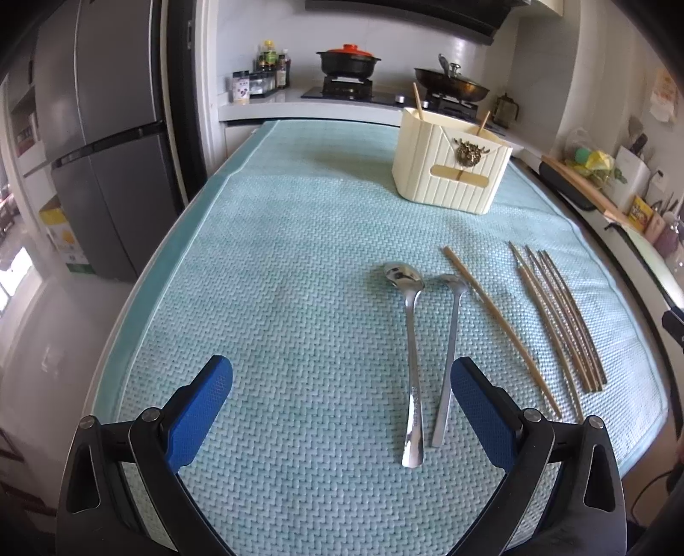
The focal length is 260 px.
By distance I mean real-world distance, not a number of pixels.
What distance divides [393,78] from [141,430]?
144.9 cm

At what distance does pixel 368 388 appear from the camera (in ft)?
0.608

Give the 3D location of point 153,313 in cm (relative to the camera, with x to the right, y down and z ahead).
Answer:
(-17.8, 2.9, 20.7)

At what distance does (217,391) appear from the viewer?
92 mm

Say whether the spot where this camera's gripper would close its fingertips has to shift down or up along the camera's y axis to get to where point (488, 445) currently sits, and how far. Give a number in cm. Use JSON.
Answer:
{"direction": "down", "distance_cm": 2.1}

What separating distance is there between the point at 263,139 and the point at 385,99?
559 mm

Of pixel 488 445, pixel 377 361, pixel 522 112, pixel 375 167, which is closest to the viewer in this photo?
pixel 488 445

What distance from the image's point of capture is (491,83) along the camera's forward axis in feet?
3.023

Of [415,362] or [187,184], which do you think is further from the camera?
[187,184]

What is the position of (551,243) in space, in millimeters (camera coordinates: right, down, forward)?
(387, -72, 364)

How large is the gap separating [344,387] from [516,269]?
275 millimetres

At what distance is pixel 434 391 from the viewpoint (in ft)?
0.603

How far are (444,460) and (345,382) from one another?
0.314ft

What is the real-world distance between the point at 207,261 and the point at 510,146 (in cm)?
44.5

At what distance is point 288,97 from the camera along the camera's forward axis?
0.721 metres

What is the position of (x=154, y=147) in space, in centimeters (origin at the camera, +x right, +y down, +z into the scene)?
(-61.8, -45.1, 63.2)

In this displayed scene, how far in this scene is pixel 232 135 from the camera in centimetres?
70.5

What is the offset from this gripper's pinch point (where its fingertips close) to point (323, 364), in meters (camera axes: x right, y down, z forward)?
(-0.012, 0.027, 0.065)

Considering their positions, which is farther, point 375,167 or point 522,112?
point 522,112

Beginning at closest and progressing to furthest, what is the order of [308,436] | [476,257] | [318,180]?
1. [308,436]
2. [476,257]
3. [318,180]

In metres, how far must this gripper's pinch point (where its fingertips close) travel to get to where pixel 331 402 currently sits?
0.067

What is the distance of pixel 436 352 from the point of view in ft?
0.684

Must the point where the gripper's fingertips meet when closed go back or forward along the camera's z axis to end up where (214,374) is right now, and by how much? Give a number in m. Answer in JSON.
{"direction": "back", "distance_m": 0.039}

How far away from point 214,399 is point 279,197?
1.041 feet

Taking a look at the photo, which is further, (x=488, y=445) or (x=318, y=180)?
(x=318, y=180)

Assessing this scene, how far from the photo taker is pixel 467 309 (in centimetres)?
24.3

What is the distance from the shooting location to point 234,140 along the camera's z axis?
71.8cm
